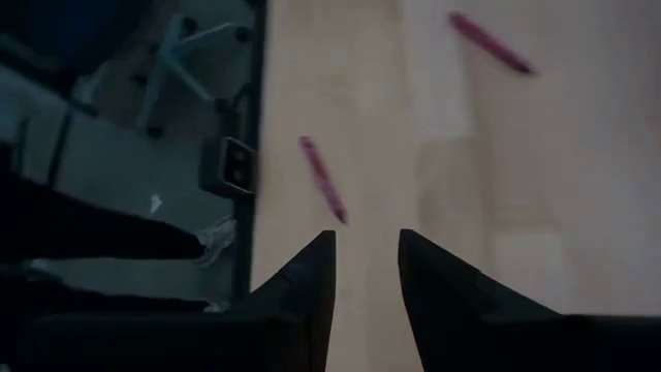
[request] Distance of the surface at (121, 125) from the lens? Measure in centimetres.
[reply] Approx. 171.1 centimetres
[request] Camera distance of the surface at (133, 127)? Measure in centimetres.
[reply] Approx. 166.9 centimetres
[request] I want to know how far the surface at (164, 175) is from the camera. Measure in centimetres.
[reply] Approx. 149.6 centimetres
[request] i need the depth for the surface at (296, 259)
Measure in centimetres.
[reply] Approx. 8.3 centimetres
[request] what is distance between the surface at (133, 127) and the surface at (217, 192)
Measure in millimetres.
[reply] Approx. 1669 millimetres
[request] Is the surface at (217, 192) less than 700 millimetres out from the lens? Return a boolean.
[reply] True
